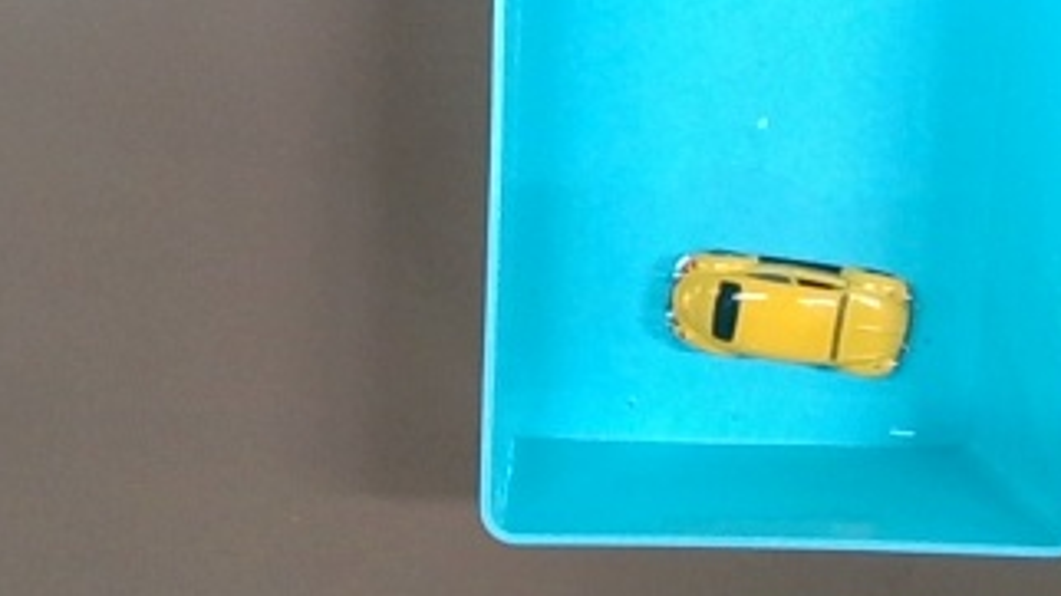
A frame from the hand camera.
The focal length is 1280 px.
The yellow car sits 21.8 inches from the camera.
The estimated width of the yellow car is 1.7 inches.
Measured end to end, the yellow car is approximately 4.1 inches.
